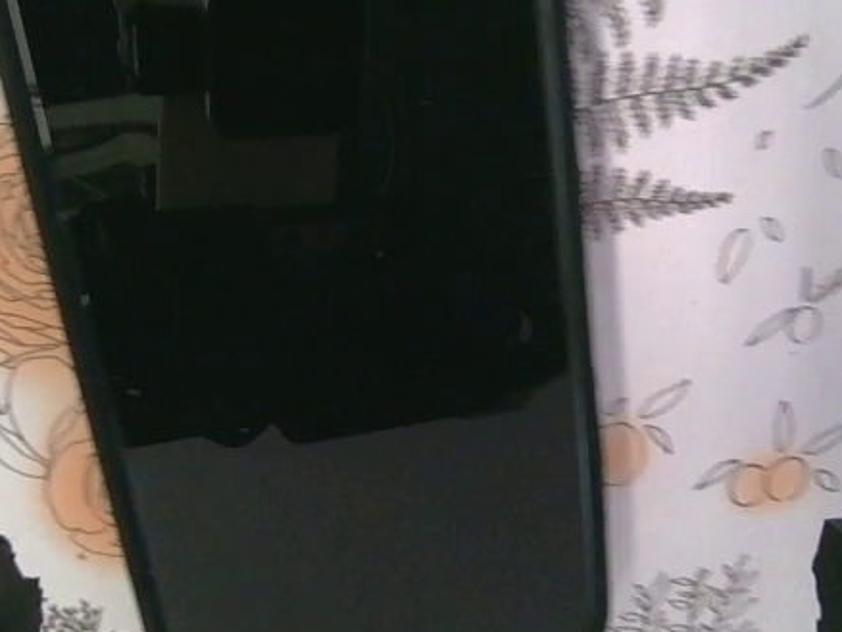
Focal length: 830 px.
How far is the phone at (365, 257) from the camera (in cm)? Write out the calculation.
Real size ≈ 7.6 cm
Endpoints: (54, 282), (579, 240)
Size in pixels = √((579 - 54)² + (282 - 240)²) = 527 px
Depth = focal length × real size / size in pixels = 830 × 7.6 / 527 = 12.0 cm
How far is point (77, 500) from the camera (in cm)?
13.2
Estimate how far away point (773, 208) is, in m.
0.14
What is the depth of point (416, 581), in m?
0.14
